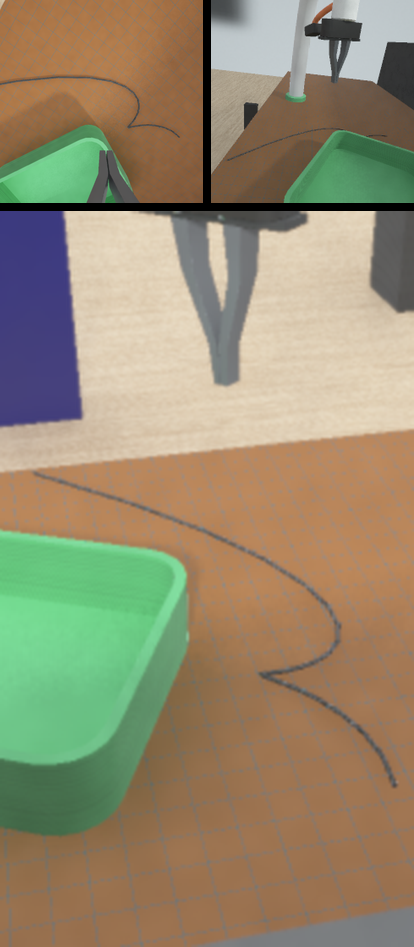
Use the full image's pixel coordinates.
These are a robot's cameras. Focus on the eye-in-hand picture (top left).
Question: Estimate depth: the bin at (54, 173).
Answer: Roughly 308 mm

Question: Can you tell if point (41, 88) is closer to the camera than point (173, 148)?
Answer: Yes

Question: Range to point (16, 159)?
Answer: Roughly 286 mm

Question: Find the depth of point (9, 197).
Answer: Roughly 299 mm

Question: What's the straight distance from the bin at (54, 173) over to point (9, 197)?
Answer: Roughly 116 mm

Question: camera distance: point (196, 148) less than point (12, 80)?
Answer: No

